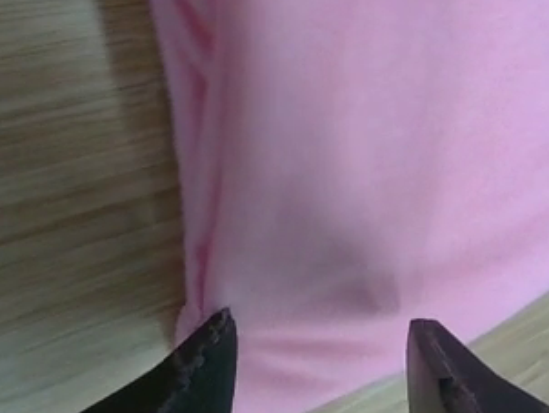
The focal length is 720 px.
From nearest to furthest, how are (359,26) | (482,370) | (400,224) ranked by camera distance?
(482,370), (359,26), (400,224)

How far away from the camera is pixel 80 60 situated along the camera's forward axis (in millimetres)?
111

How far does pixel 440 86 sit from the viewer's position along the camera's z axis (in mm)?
148

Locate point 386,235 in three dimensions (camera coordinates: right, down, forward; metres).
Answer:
(0.026, 0.007, 0.162)

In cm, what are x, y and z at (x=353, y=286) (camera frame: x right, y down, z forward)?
(1.9, 1.9, 16.6)

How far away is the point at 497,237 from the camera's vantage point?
19.3 cm

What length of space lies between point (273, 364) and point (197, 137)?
6.4cm

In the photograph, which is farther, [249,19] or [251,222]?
[251,222]

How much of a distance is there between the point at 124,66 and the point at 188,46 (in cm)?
1.0

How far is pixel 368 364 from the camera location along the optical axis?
0.19 metres

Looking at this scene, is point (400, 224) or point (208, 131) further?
point (400, 224)

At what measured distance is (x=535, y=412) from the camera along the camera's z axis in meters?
0.09

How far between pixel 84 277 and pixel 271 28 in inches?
2.16

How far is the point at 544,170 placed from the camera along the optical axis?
19.0cm

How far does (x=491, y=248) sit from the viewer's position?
19.5cm

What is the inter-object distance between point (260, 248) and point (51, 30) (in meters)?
0.06

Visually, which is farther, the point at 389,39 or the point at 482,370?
the point at 389,39

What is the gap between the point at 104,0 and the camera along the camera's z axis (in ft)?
0.35

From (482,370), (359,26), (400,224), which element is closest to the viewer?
(482,370)

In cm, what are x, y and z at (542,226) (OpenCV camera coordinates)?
(8.0, 0.6, 20.5)

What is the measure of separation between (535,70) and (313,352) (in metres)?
0.09

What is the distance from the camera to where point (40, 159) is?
11.5 centimetres

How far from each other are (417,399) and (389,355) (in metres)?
0.07
